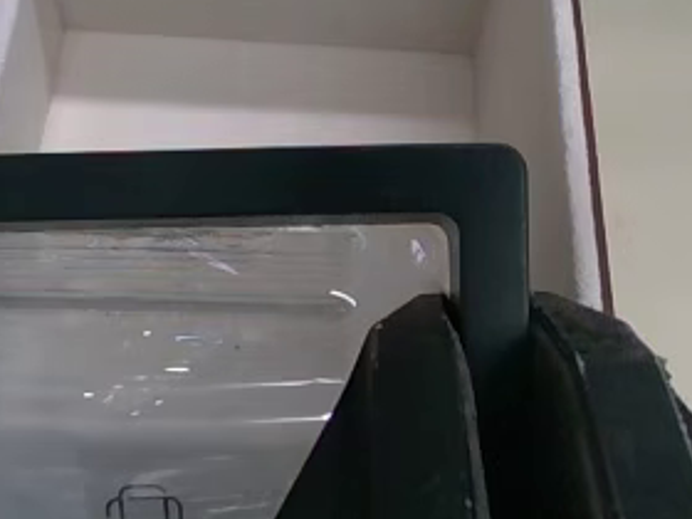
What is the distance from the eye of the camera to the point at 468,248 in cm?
9.6

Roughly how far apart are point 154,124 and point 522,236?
0.308 feet

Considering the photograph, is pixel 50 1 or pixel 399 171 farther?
pixel 50 1

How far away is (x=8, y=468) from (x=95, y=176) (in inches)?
1.22

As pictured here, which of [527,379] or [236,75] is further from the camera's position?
[236,75]

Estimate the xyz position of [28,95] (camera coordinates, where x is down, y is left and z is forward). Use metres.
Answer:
(-0.027, 0.052, 0.161)

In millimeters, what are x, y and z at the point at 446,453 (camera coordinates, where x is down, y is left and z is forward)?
(13, -7, 68)

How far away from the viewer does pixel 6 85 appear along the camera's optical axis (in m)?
0.152

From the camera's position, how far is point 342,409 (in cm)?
8.0

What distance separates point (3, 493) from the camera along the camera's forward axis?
101 mm

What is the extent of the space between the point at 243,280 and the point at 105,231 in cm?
1.5

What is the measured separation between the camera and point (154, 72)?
175mm

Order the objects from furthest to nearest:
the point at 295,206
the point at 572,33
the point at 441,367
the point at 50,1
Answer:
the point at 50,1 → the point at 572,33 → the point at 295,206 → the point at 441,367

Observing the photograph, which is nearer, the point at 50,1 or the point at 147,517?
the point at 147,517

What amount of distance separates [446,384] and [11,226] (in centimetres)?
5.2

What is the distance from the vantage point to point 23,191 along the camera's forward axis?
0.334 ft

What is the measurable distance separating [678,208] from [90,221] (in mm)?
117

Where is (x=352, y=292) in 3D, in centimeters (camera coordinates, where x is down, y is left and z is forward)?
(0.4, -0.1, 10.5)

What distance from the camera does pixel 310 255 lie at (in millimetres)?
105

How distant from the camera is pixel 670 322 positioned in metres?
0.168

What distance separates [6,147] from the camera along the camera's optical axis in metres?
0.153

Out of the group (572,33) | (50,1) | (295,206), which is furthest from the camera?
(50,1)

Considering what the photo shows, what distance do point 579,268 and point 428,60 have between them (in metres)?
0.084
